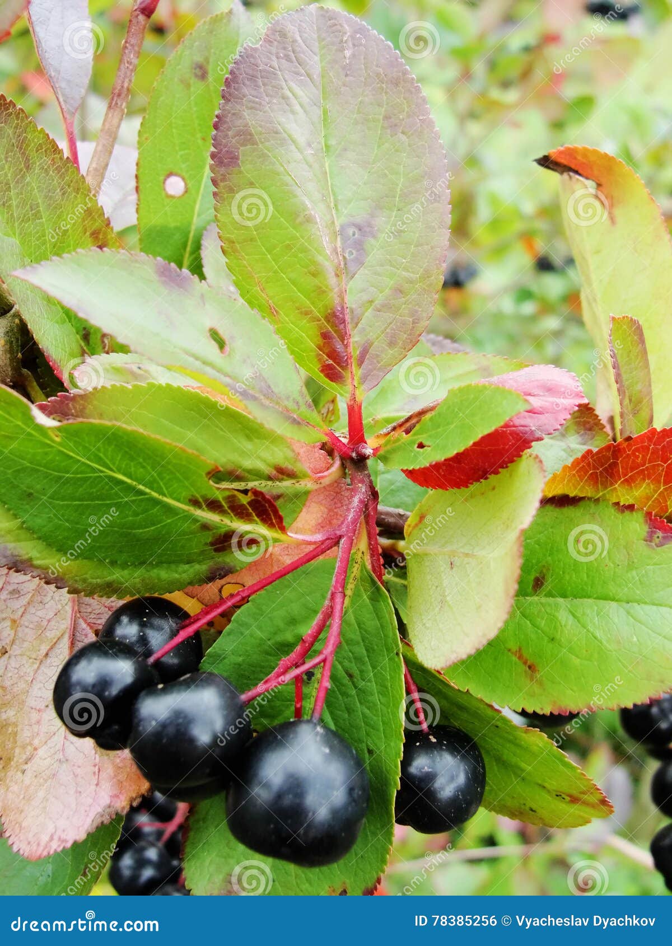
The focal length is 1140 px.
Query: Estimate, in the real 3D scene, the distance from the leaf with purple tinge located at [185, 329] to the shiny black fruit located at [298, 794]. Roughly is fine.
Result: Measured point to point, the leaf with purple tinge located at [185, 329] and the shiny black fruit located at [298, 794] are 41 mm apart.
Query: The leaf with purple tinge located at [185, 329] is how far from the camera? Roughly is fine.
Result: From the lens, the leaf with purple tinge located at [185, 329] is about 101 mm away.
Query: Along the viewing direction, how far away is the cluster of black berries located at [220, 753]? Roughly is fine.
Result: The camera is separated from the cluster of black berries located at [220, 753] by 94 mm.
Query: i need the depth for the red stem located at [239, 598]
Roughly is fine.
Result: The estimated depth of the red stem located at [239, 598] from the camera is 102 mm.
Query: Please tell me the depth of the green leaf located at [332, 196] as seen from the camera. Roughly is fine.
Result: From the lens, the green leaf located at [332, 196] is about 110 mm away.
